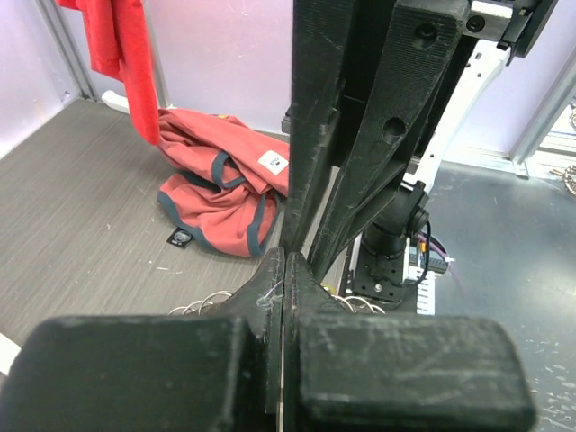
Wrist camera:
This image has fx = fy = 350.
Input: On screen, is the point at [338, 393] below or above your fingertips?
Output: Below
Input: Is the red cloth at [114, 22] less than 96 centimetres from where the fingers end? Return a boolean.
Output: True
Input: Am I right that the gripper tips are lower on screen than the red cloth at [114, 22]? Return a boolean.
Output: True
